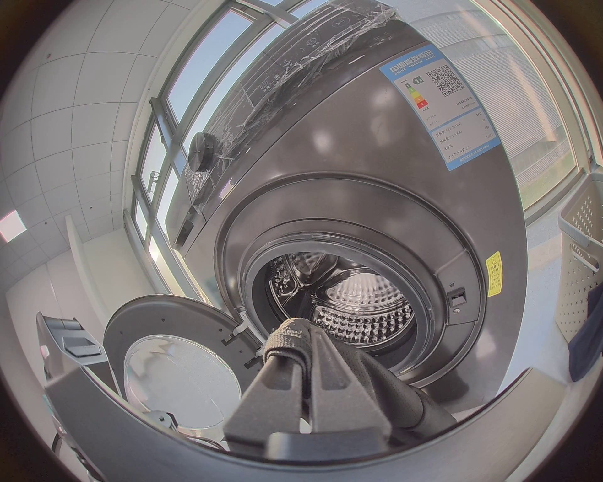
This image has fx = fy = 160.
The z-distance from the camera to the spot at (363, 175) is 0.139 meters.
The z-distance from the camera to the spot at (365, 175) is 0.139 meters.
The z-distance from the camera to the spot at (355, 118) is 0.120 meters.
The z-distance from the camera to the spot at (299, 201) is 0.183 meters.
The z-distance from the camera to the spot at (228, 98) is 0.160 meters.
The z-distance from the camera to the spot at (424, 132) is 0.101 meters.
